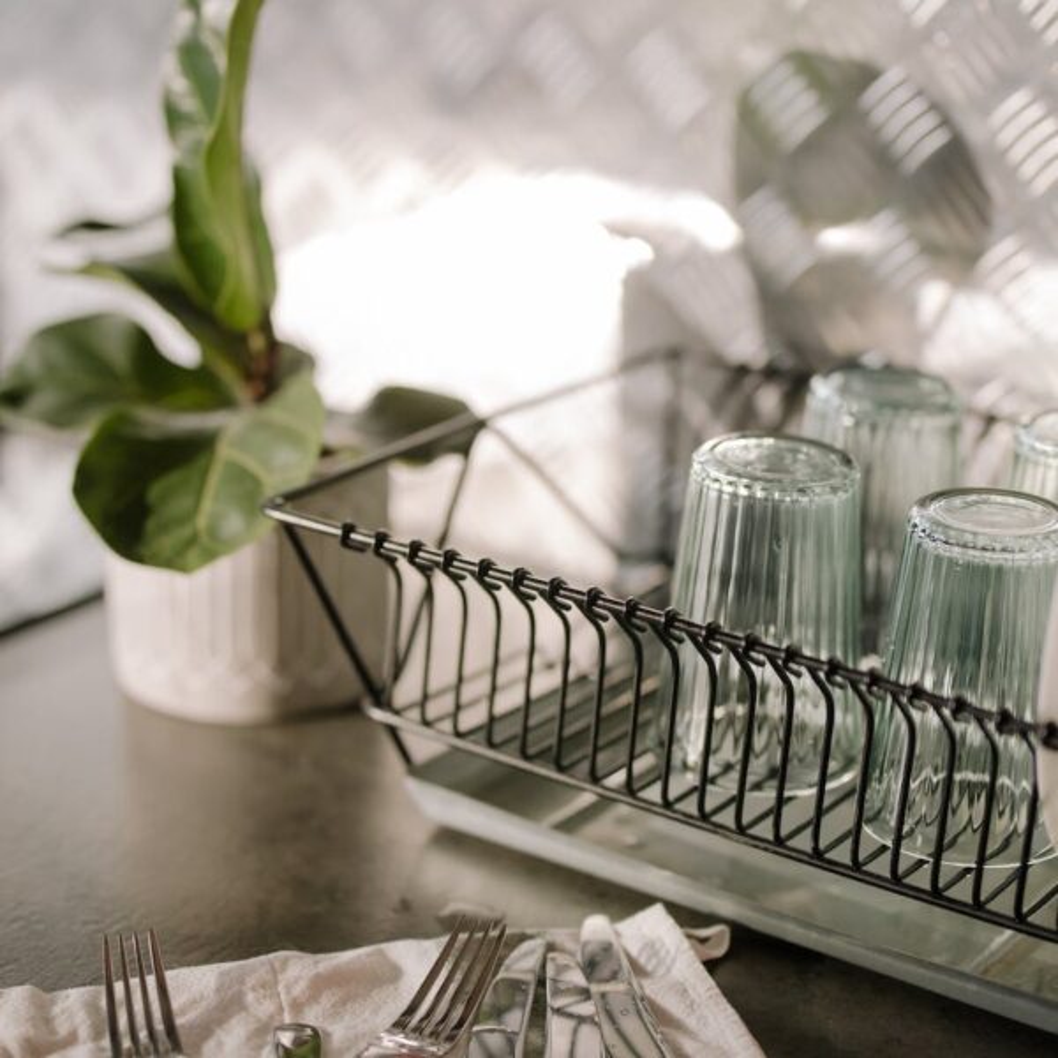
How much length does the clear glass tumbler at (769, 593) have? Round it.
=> around 13cm
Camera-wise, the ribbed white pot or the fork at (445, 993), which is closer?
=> Pretty sure it's the fork.
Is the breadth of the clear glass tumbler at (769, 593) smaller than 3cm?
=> nope
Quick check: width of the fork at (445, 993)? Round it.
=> roughly 2cm
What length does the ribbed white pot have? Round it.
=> Approximately 12cm.
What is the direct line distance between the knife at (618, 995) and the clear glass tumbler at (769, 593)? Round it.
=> I get 16cm.
